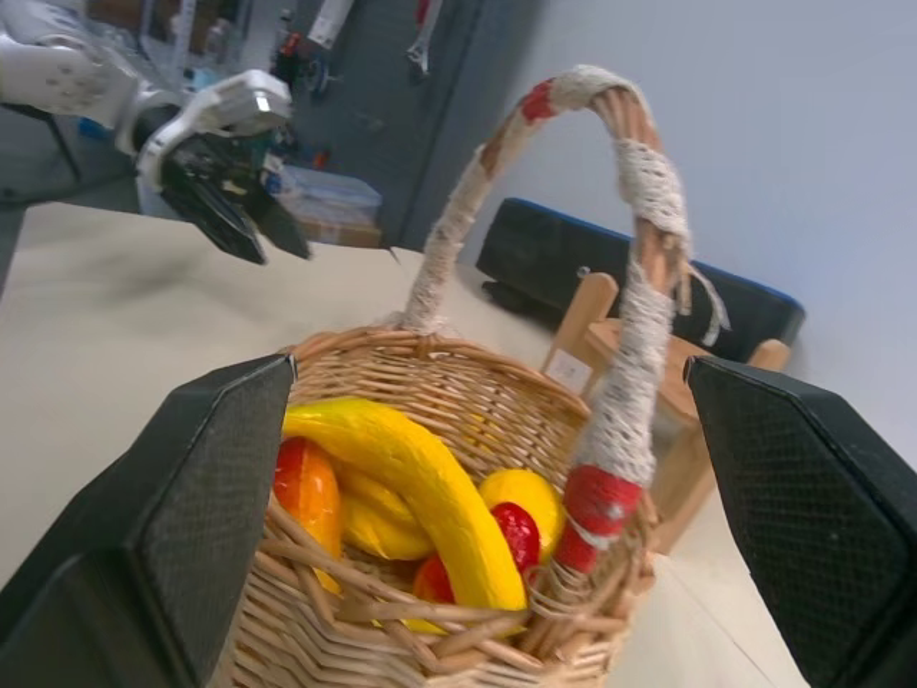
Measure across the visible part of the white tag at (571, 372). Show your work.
Physical size ≈ 4.1 cm
Edge pixels: (550, 359), (586, 382)
Size in pixels = √((586 - 550)² + (382 - 359)²) = 43 px
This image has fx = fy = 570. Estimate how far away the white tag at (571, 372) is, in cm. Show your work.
Distance from the camera = focal length × physical size / size in pixels = 570 × 4.1 / 43 = 54.3 cm
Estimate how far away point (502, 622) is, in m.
0.171
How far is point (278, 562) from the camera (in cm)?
17.4
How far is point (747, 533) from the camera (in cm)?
8.1
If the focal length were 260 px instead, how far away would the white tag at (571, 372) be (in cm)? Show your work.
Distance from the camera = focal length × physical size / size in pixels = 260 × 4.1 / 43 = 24.8 cm
